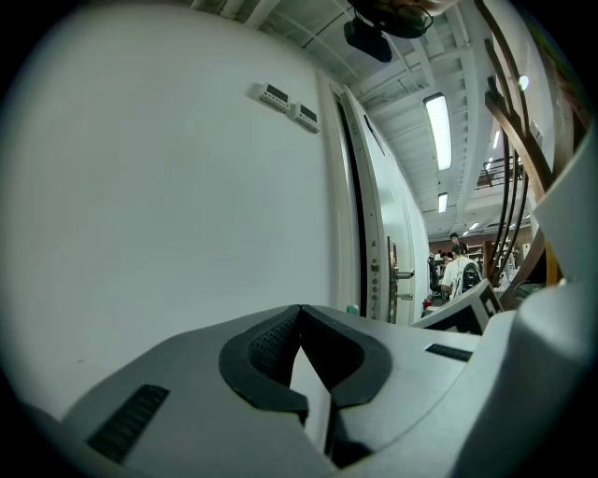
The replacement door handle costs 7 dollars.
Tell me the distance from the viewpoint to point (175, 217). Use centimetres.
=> 15.2 centimeters
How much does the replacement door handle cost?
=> 7 dollars
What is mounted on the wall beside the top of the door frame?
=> Two small white panels
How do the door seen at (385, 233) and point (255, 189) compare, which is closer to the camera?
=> point (255, 189)
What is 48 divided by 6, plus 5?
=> 48 divided by 6, plus 5, is 13.
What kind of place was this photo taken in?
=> It is an indoor workspace with white walls and a high ceiling with exposed beams.
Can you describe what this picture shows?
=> A fisheye view over a gripper's black fingers shows a white wall, an open door with a metal handle, and people in a lit room beyond.
